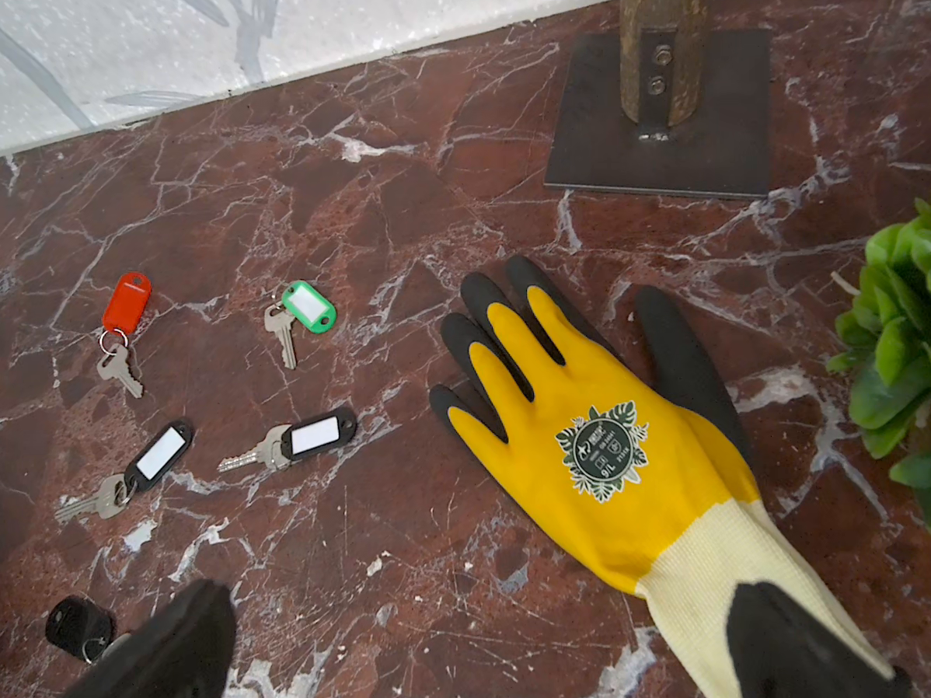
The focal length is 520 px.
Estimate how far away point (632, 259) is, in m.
0.333
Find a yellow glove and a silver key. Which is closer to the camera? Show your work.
Yellow glove: pixel (617, 459), depth ≈ 25.6 cm
Silver key: pixel (109, 498), depth ≈ 33.8 cm
Depths: 25.6 < 33.8
Closer to the camera: yellow glove
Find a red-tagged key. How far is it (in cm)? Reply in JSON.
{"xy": [130, 297], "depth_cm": 40.0}
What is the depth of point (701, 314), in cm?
30.8
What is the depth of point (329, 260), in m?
0.387
